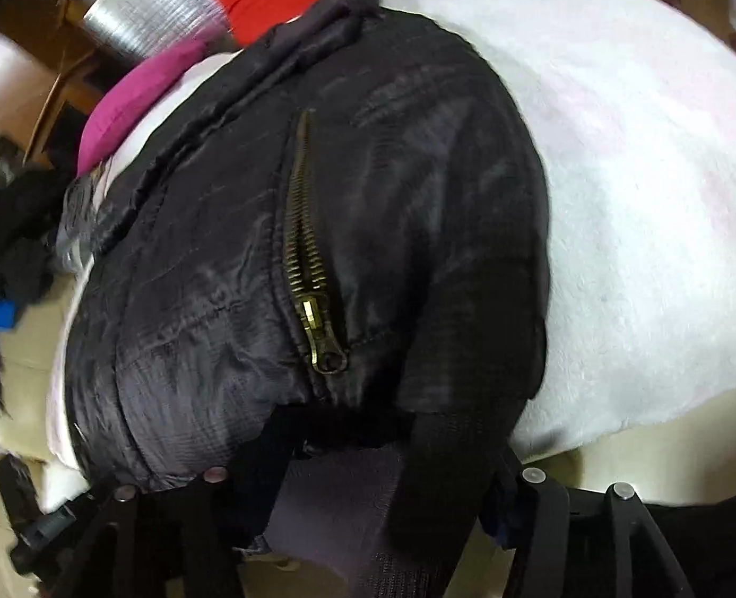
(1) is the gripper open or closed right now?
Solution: it's open, with its two sides spread wide apart.
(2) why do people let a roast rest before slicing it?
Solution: resting helps the meat hold on to its juices when it's cut.
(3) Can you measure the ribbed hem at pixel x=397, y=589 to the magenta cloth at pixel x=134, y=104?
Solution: roughly 853 mm
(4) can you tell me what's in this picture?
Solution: a dark padded jacket with a brass-colored zipper lies on a white, fuzzy-looking cloth, with black gripper parts along the bottom edge and some pink, red and silvery items at the top left.
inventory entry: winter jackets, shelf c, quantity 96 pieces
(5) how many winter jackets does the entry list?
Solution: the entry lists 96 pieces.
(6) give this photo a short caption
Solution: dark zippered jacket on a white cloth
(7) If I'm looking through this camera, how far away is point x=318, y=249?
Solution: roughly 110 mm
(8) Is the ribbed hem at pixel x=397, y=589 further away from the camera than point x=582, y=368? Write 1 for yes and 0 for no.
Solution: 0
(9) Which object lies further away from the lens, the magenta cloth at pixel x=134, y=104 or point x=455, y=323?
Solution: the magenta cloth at pixel x=134, y=104
